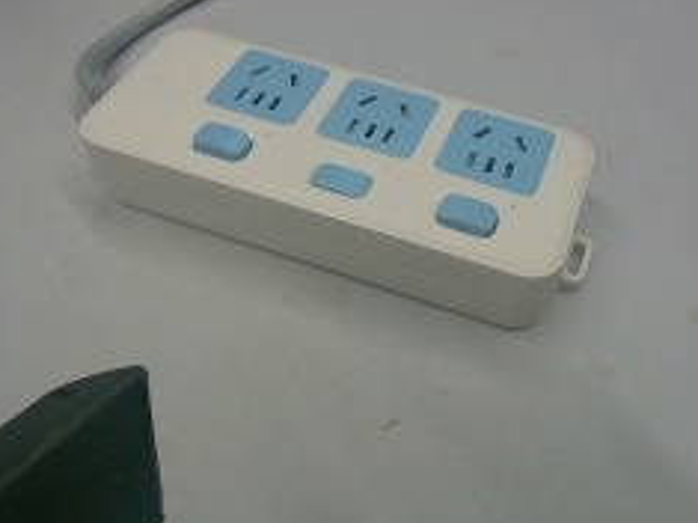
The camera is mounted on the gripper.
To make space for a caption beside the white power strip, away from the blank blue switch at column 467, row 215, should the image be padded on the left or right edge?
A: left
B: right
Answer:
A: left
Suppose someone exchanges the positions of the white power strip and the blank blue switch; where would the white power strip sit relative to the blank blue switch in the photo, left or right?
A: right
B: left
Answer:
A: right
